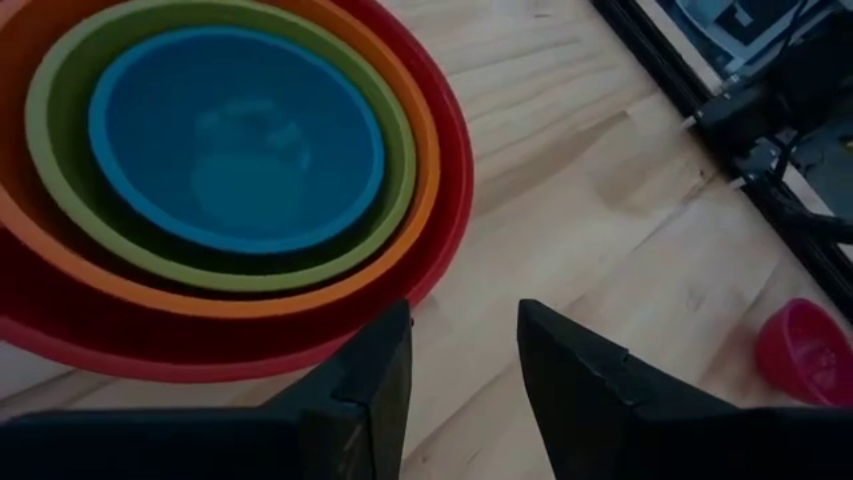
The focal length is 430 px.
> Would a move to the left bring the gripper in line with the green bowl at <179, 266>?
yep
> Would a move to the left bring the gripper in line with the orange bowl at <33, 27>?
yep
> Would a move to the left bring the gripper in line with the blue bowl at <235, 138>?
yep
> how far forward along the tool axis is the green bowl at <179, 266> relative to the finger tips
7.7 cm
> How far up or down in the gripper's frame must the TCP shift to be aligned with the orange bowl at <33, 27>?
up by 8.2 cm
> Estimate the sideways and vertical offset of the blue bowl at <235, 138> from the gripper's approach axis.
left by 14.0 cm, up by 2.4 cm
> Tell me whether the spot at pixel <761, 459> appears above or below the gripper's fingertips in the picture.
below
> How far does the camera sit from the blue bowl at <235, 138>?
28.5 cm
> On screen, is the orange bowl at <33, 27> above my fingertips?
yep
